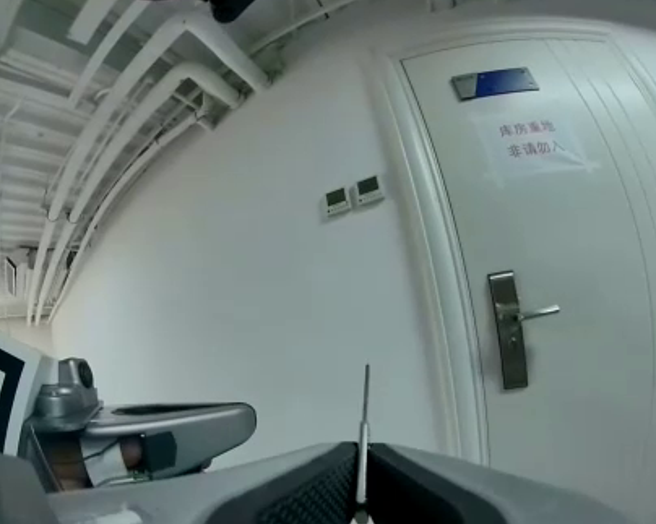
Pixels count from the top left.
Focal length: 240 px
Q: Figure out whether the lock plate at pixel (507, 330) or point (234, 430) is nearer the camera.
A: Point (234, 430) is closest.
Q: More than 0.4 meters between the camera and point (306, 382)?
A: Yes.
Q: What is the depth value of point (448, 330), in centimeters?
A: The depth is 59.1 centimeters.
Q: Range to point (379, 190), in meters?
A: Point (379, 190) sits about 0.754 meters away.
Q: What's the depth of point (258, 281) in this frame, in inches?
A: It's 35.9 inches away.
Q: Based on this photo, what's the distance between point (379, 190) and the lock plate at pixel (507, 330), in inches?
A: ~21.8 inches
